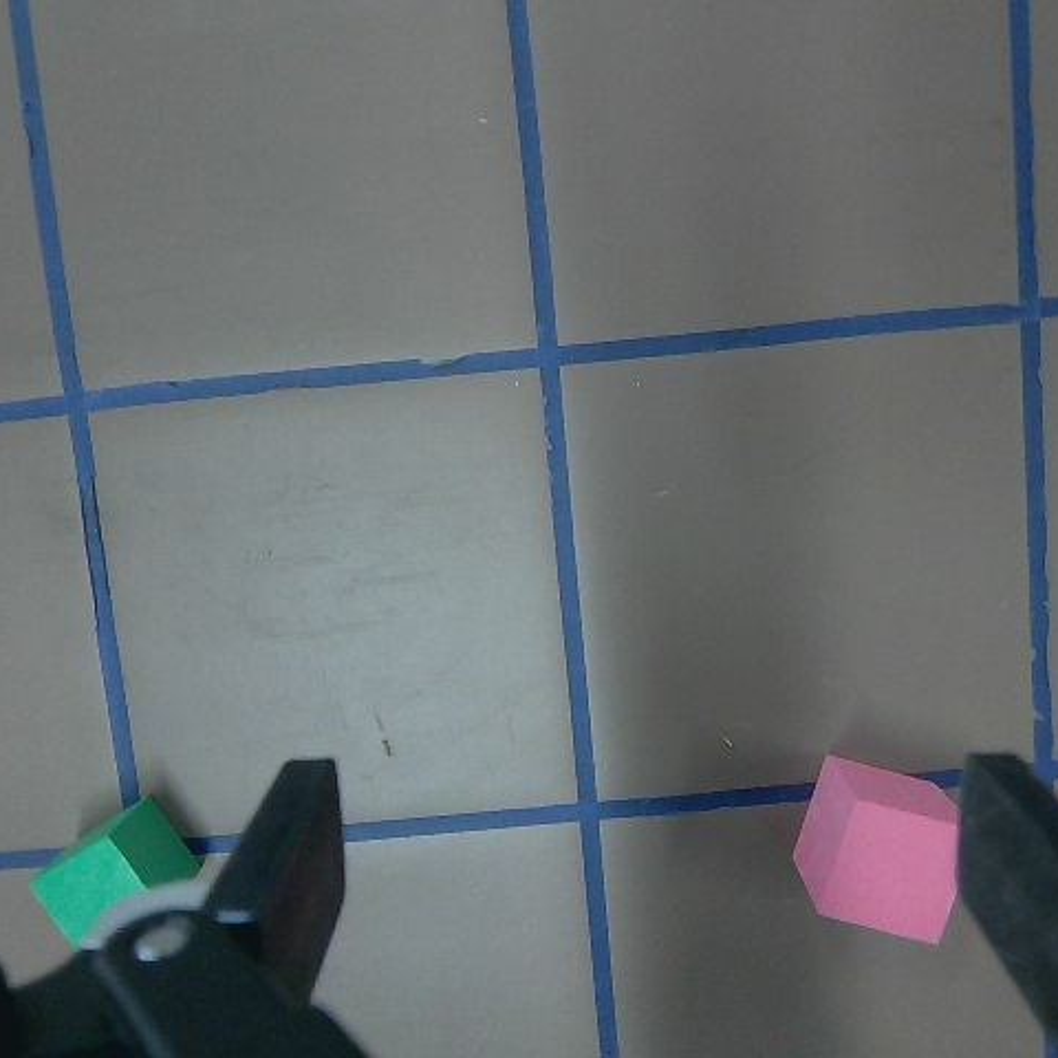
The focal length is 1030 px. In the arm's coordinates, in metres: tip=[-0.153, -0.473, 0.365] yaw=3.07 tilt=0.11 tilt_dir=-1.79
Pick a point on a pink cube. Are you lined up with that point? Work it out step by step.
Pink cube: pixel (878, 838)
Going straight down, the gripper lands at: (604, 530)
Error right in the picture ≈ 0.122 m
Error up in the picture ≈ -0.136 m
Picture right, in the arm's axes = (cos(yaw), sin(yaw)) = (cos(3.07), sin(3.07)) = (-0.997, 0.072)
Picture up, in the arm's axes = (-sin(yaw), cos(yaw)) = (-0.072, -0.997)
Move = error right × picture right + error up × picture up = 0.122 × (-0.997, 0.072) + (-0.136) × (-0.072, -0.997) = (-0.112, 0.144) m
Target = tip + move = (-0.153, -0.473) + (-0.112, 0.144) = (-0.265, -0.329) m
Length of the move = √((-0.112)² + 0.144²) = 0.182 m
Lined up (within 0.02 m)? 0.182 ≥ 0.02, so no
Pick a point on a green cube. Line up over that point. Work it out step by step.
Green cube: pixel (133, 854)
Going straight down, the gripper lands at: (604, 530)
Error right in the picture ≈ -0.230 m
Error up in the picture ≈ -0.152 m
Picture right, in the arm's axes = (cos(yaw), sin(yaw)) = (cos(3.07), sin(3.07)) = (-0.997, 0.072)
Picture up, in the arm's axes = (-sin(yaw), cos(yaw)) = (-0.072, -0.997)
Move = error right × picture right + error up × picture up = -0.230 × (-0.997, 0.072) + (-0.152) × (-0.072, -0.997) = (0.240, 0.135) m
Target = tip + move = (-0.153, -0.473) + (0.240, 0.135) = (0.087, -0.338) m
Length of the move = √(0.240² + 0.135²) = 0.275 m
Lined up before moving (within 0.02 m)? 0.275 ≥ 0.02, so no
